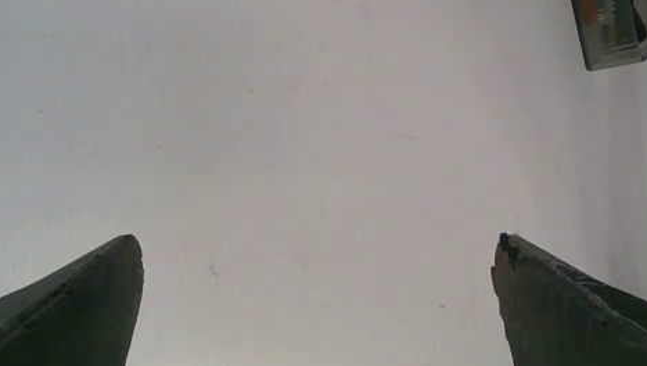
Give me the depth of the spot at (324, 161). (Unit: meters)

Approx. 0.335 m

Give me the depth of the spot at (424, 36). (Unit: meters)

Approx. 0.396 m

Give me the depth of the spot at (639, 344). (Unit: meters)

Approx. 0.081 m

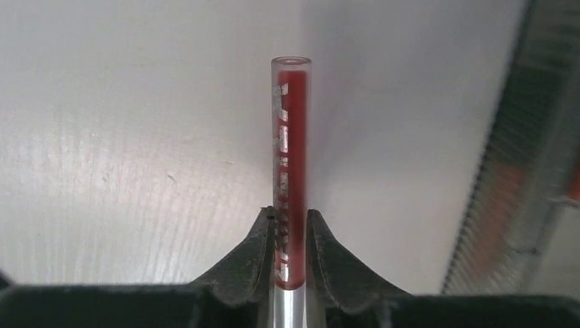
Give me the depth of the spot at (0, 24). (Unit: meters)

Approx. 0.132 m

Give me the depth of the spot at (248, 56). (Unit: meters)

Approx. 0.141 m

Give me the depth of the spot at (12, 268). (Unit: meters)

Approx. 0.180 m

